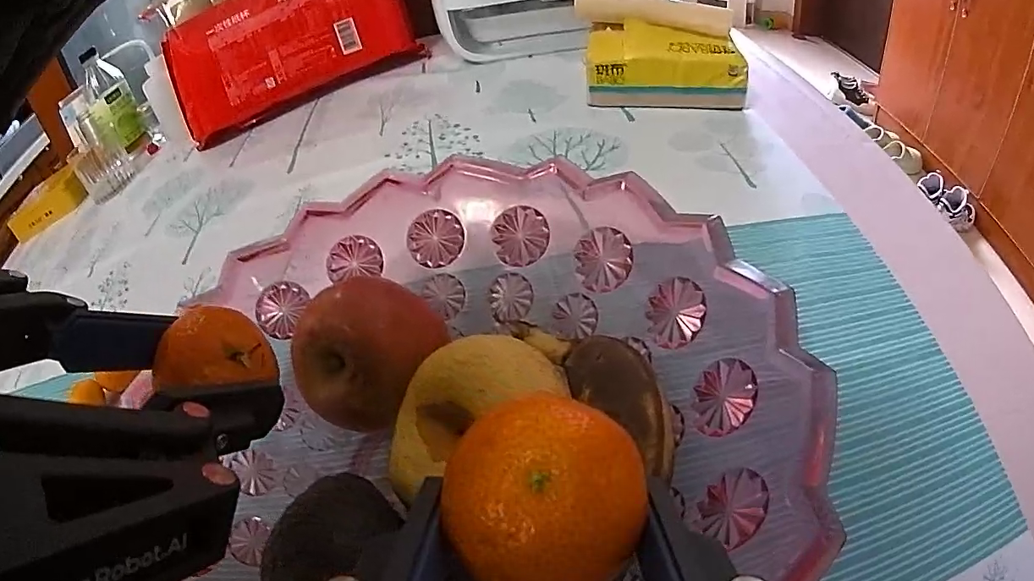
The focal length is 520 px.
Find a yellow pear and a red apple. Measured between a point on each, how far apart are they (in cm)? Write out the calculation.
Yellow pear: pixel (473, 383), depth ≈ 16.4 cm
Red apple: pixel (367, 353), depth ≈ 18.7 cm
Difference across the image ≈ 4.5 cm
Depth difference = 18.7 − 16.4 = 2.3 cm
Distance = √(difference across the image² + depth difference²) = √(4.5² + 2.3²) = 5.1 cm
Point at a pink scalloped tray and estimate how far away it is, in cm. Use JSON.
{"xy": [778, 315], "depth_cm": 16.6}
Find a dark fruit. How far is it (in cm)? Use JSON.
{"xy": [329, 535], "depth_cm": 14.3}
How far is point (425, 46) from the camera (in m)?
0.55
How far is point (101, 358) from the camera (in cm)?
11.4
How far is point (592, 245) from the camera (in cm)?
22.8
